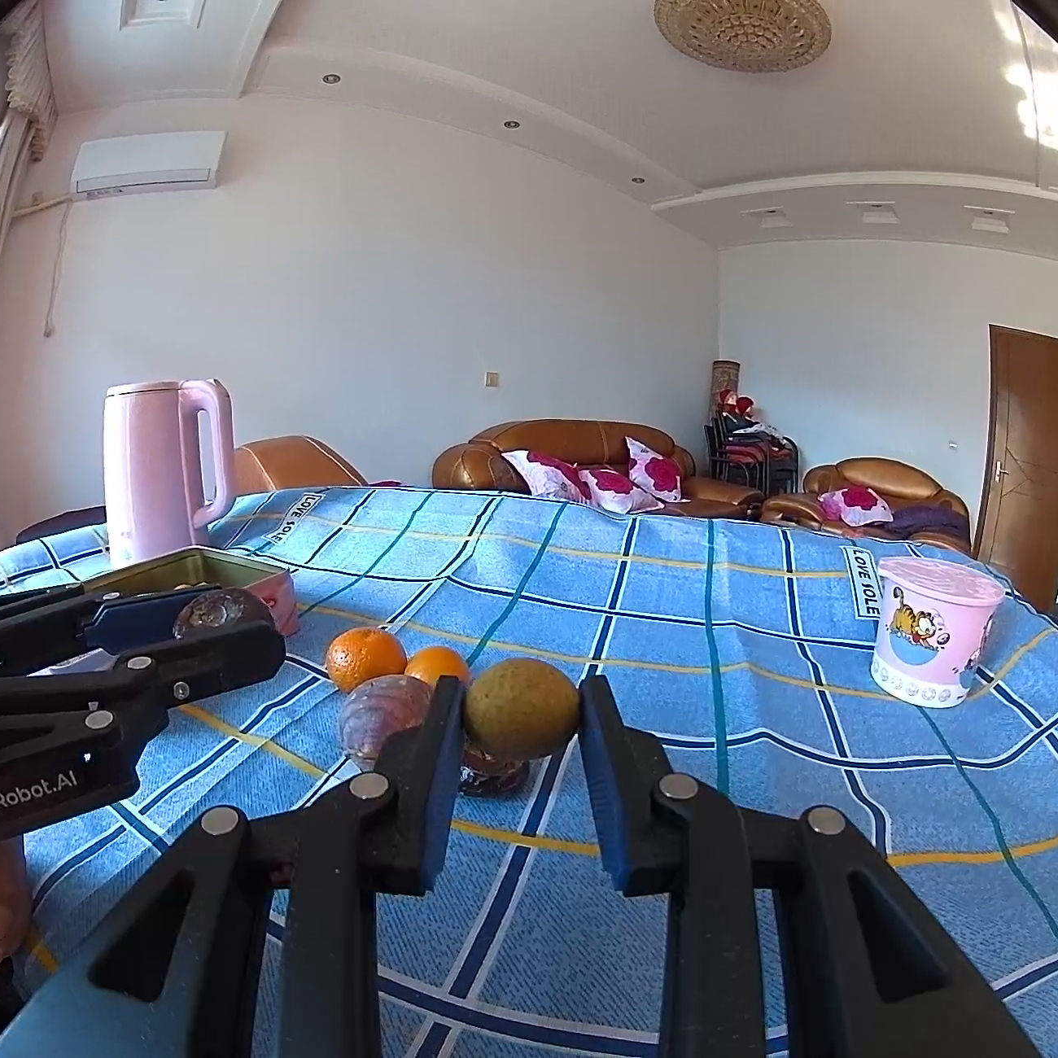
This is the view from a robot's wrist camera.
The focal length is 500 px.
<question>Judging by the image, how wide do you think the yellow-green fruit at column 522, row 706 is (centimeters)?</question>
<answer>2.5 cm</answer>
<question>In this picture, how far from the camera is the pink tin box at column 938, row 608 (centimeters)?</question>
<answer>22.9 cm</answer>
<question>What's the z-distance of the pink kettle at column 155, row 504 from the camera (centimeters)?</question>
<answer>45.6 cm</answer>
